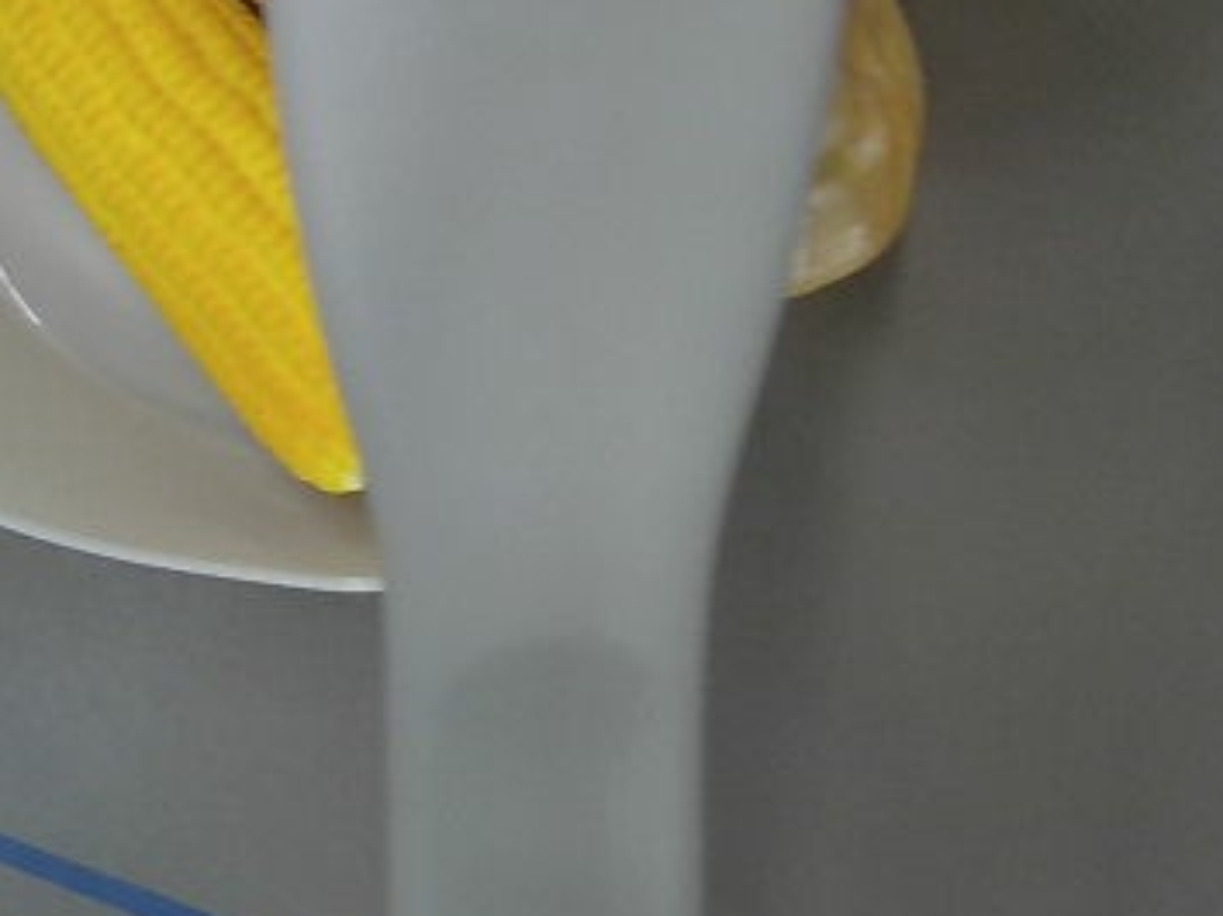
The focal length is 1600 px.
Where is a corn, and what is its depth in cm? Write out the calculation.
Location: (112, 43)
Edge pixels: (42, 150), (241, 0)
Span in pixels = √((241 - 42)² + (150 - 0)²) = 249 px
True span ≈ 4.9 cm
Depth = focal length · true span / span in pixels = 1600 · 4.9 / 249 = 31.5 cm
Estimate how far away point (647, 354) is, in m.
0.111
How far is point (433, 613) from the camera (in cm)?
11.6
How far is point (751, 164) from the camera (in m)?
0.111
